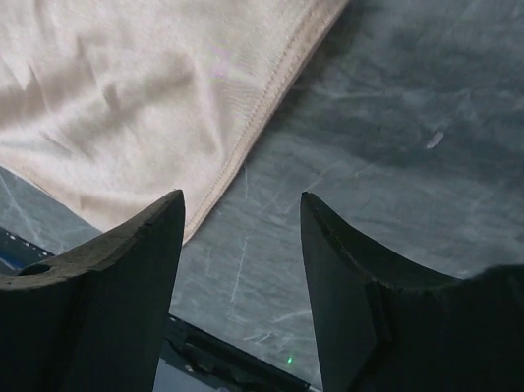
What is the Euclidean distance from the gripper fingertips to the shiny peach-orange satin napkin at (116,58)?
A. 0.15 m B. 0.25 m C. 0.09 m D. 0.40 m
C
